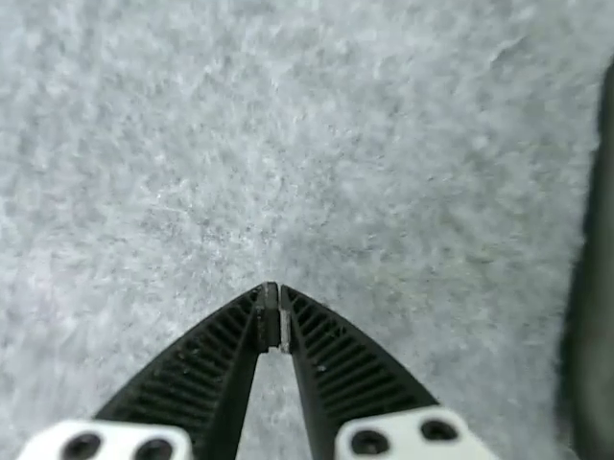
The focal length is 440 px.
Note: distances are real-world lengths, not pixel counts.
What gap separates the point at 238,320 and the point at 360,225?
2.44 inches

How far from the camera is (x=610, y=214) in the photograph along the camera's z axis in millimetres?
152

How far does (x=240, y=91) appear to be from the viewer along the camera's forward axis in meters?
0.150

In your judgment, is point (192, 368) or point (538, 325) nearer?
point (192, 368)

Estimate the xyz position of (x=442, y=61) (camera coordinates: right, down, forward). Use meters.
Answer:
(0.051, -0.056, 0.150)

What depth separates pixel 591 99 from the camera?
152mm

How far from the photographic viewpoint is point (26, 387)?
161mm

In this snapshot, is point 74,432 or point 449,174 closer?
point 74,432

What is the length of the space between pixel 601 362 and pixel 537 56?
0.111 m

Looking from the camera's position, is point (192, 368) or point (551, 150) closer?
point (192, 368)

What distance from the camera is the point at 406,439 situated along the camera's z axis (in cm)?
7.3

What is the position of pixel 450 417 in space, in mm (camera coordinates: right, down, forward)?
(28, 34, 77)

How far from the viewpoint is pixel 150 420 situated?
0.080 metres

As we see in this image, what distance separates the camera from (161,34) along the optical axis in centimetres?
14.6

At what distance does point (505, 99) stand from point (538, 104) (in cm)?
1.2

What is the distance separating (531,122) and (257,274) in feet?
0.362

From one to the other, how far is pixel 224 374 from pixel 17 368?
111 mm

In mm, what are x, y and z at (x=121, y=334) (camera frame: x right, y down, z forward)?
(-63, 40, 160)

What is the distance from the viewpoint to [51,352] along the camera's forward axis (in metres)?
0.160

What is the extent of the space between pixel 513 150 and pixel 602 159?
3.2 centimetres

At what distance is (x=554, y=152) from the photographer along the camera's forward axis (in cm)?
15.5
